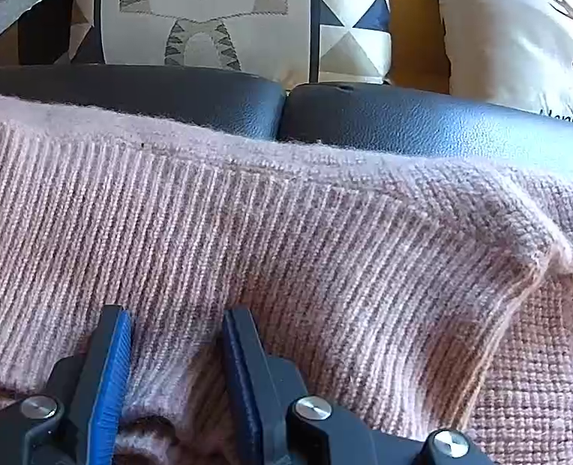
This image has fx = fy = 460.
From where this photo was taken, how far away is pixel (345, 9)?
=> 58.4 cm
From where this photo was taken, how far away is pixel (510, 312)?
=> 12.0 cm
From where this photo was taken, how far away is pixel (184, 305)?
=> 12.2 cm
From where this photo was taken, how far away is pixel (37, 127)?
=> 14.2 cm
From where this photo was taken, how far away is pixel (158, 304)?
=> 12.0 cm
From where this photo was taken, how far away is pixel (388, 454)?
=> 8.0 cm
